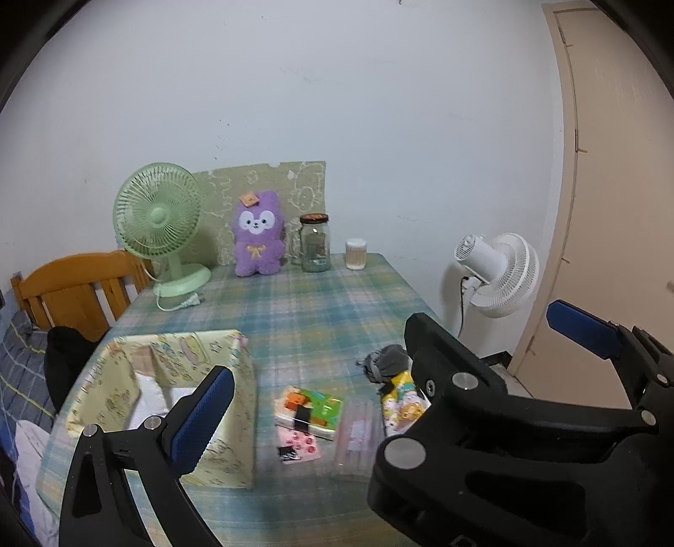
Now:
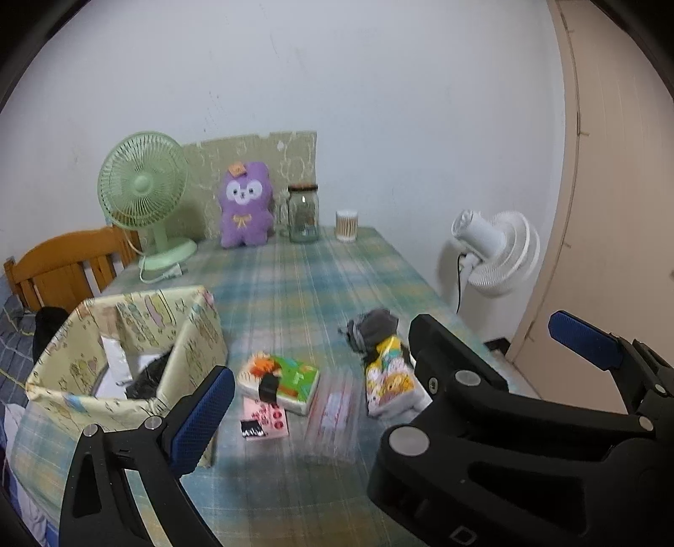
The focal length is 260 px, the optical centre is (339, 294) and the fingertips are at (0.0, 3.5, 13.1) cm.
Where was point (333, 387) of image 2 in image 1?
[356, 416]
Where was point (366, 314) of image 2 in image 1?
[382, 349]
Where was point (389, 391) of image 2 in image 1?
[404, 419]
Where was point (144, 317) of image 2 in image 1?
[178, 355]
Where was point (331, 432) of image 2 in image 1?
[357, 454]
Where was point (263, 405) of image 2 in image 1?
[296, 433]
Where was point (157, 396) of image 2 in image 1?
[216, 437]
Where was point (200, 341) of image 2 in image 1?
[241, 382]
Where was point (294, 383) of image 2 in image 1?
[323, 414]
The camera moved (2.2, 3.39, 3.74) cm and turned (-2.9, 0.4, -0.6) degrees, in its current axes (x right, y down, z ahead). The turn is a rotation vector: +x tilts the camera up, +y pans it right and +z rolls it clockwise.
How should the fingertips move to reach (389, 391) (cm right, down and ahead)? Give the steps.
Match in image 1: (404, 419)
Lens distortion: too large to triangulate
Depth ≈ 21.9 cm
Right of the camera ≈ 4.5 cm
Down from the camera ≈ 8.8 cm
Offset = (right, down, depth) − fingertips = (4.5, 8.8, 21.9) − (0.0, 3.5, 13.1) = (4.5, 5.3, 8.8) cm
Between the fingers? no
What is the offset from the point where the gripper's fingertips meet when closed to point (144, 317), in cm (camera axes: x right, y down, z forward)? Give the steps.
Match in image 1: (178, 355)
Lens distortion: too large to triangulate
Depth ≈ 23.6 cm
Right of the camera ≈ -22.4 cm
Down from the camera ≈ 2.6 cm
Offset = (right, down, depth) − fingertips = (-22.4, 2.6, 23.6) − (0.0, 3.5, 13.1) = (-22.4, -0.9, 10.5) cm
Between the fingers? no
